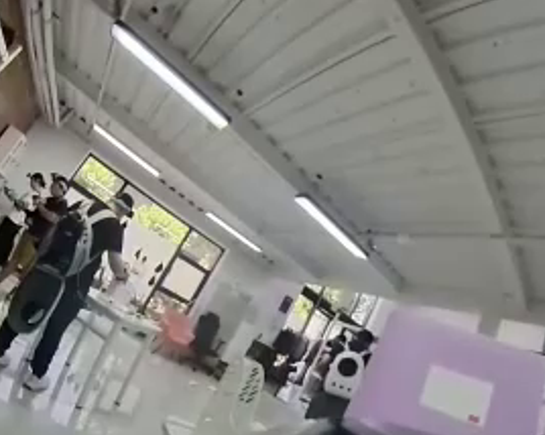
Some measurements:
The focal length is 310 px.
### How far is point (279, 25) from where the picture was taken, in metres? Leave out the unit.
2.05

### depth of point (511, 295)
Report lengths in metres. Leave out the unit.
3.10

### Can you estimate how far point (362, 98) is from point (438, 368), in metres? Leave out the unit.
2.23

